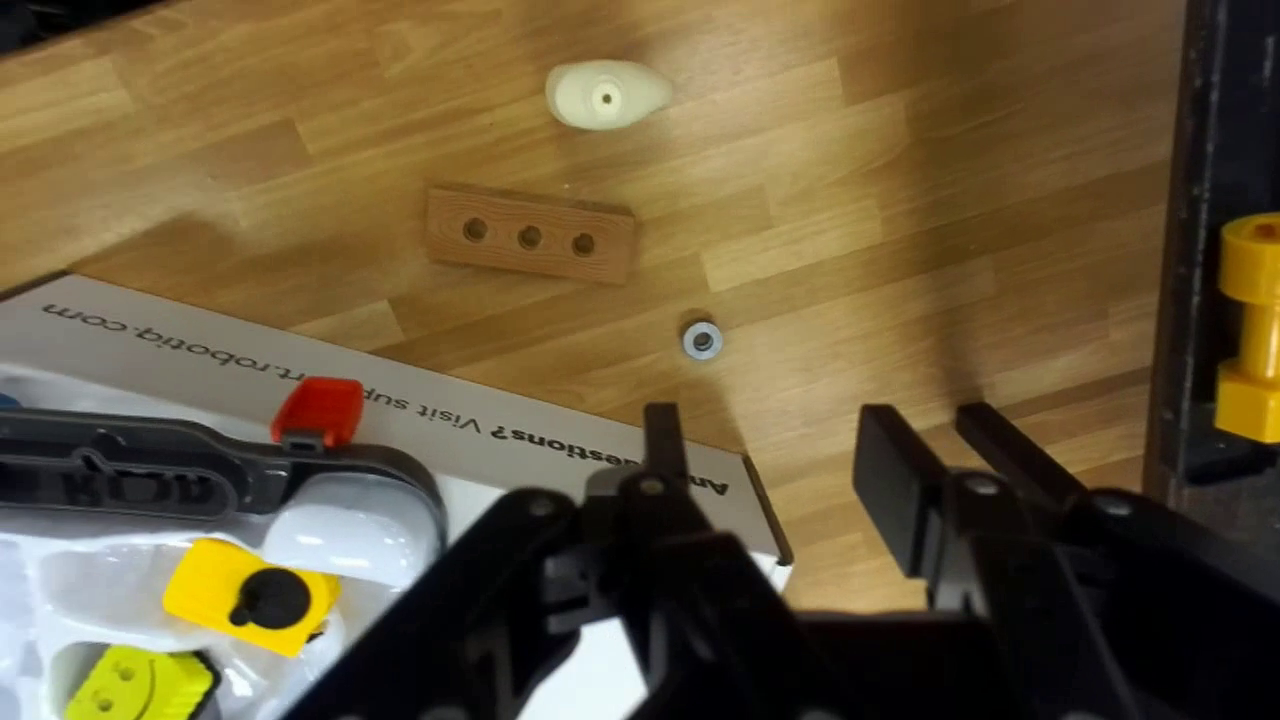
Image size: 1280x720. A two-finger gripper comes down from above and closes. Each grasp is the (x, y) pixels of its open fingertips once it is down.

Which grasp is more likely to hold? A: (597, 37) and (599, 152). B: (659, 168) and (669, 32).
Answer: A

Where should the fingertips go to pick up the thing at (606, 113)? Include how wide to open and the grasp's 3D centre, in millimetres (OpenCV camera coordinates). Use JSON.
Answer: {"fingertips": [[612, 37], [614, 152]], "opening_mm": 50, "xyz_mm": [-12, -124, 338]}

